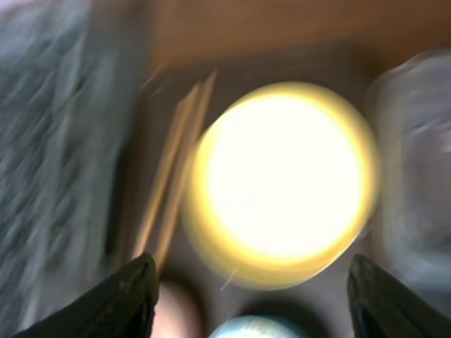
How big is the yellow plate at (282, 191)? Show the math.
Physical span ≈ 22.3 cm
Edges: (205, 260), (355, 110)
Span in the image = √((355 − 205)² + (260 − 110)²) = 212 px
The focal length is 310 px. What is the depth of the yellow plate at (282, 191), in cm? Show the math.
Distance = focal length × physical span ÷ span in the image = 310 × 22.3 ÷ 212 = 32.6 cm
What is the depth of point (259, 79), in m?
0.341
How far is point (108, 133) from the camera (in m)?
0.362
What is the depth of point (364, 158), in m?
0.280
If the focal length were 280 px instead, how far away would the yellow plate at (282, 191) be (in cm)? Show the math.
Distance = focal length × physical span ÷ span in the image = 280 × 22.3 ÷ 212 = 29.5 cm
